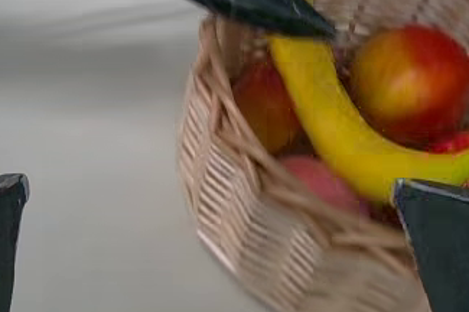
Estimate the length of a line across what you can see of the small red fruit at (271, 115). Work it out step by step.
Physical span ≈ 4.9 cm
Edge pixels: (247, 67), (285, 144)
Span in the image = sqrt((285 - 247)^2 + (144 - 67)^2) = 86 px
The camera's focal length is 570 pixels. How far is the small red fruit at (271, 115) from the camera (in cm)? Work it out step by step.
Depth = focal length * physical span / span in the image = 570 * 4.9 / 86 = 32.5 cm
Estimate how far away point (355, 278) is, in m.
0.238
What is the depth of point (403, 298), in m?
0.242
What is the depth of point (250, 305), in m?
0.297
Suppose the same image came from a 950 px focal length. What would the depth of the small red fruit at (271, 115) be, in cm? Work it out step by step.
Depth = focal length * physical span / span in the image = 950 * 4.9 / 86 = 54.1 cm
